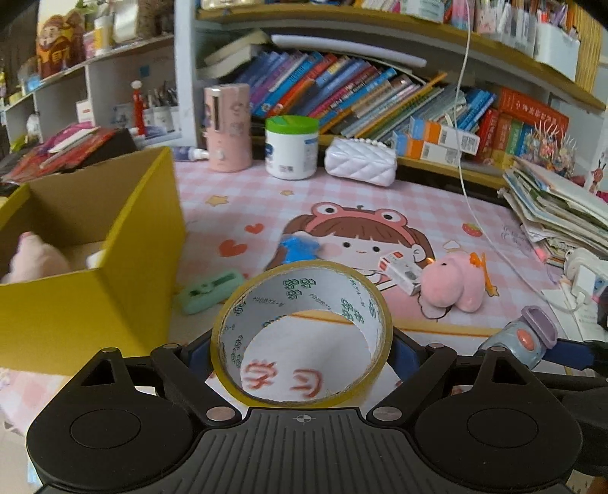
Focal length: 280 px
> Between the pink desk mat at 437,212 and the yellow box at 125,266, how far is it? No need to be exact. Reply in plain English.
A straight line from the yellow box at 125,266 to the pink desk mat at 437,212 would be 0.44 m long.
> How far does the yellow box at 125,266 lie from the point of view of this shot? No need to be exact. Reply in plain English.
The range from the camera to the yellow box at 125,266 is 0.16 m.
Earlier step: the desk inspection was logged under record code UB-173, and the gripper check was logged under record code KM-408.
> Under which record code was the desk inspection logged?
The desk inspection was logged under record code UB-173.
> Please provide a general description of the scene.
A black gripper holds a roll of tape above a desk covered with a pink checked mat bearing a cartoon girl. A yellow box stands on the left, and small toys lie on the mat. Behind them are shelves holding books, containers and stationery.
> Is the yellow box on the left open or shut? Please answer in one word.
Open
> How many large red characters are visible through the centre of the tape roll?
Two characters
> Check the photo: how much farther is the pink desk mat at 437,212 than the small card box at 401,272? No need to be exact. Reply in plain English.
The range offset of the pink desk mat at 437,212 beyond the small card box at 401,272 is 0.14 m.
